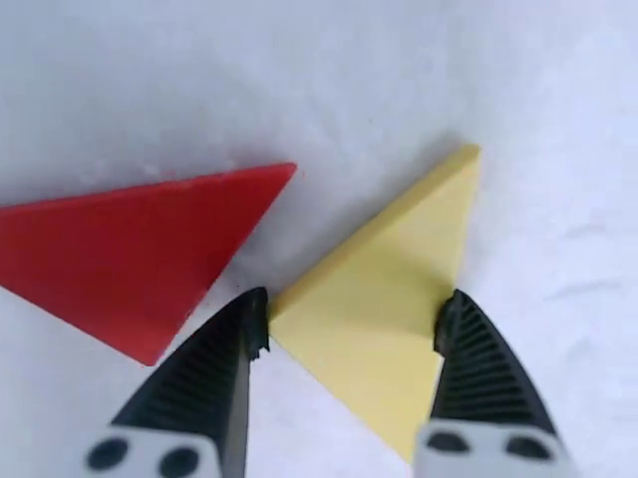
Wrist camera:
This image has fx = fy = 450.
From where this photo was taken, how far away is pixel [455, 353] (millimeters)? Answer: around 101 millimeters
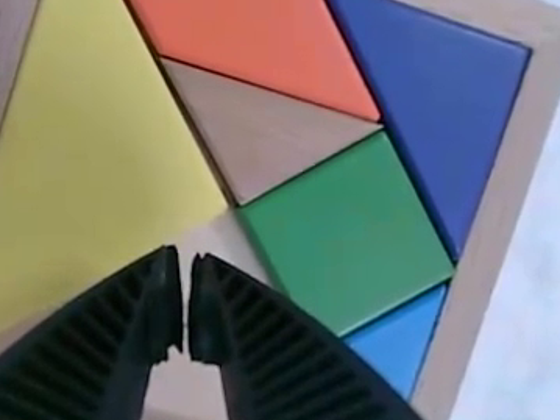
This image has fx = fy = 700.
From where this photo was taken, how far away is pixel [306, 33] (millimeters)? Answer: around 152 millimeters
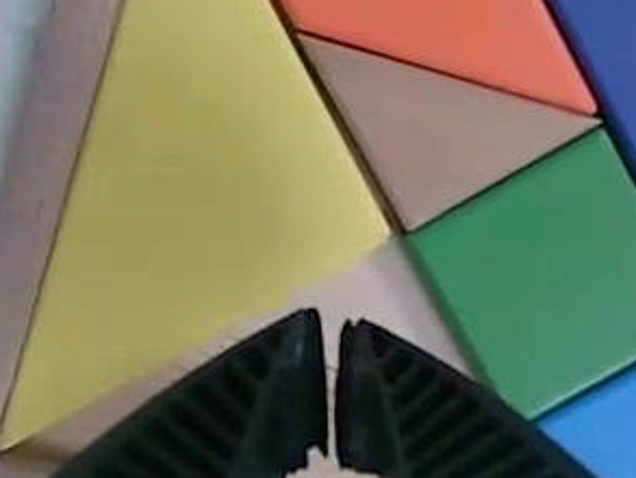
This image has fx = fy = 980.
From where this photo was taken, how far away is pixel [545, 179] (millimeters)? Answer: around 153 millimeters
